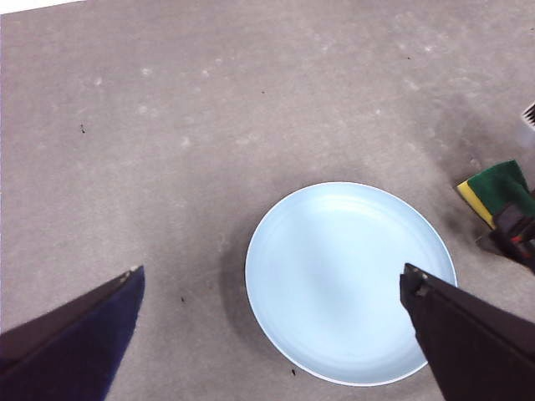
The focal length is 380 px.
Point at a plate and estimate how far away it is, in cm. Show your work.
Location: (329, 251)
Edge pixels: (310, 373), (381, 190)
Size in pixels = √((381 − 310)² + (373 − 190)²) = 196 px
Actual size ≈ 20.2 cm
Distance from the camera = focal length × actual size ÷ size in pixels = 380 × 20.2 ÷ 196 = 39.2 cm
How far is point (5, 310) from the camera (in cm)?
36.4
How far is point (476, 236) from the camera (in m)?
0.420
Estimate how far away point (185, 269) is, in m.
0.391
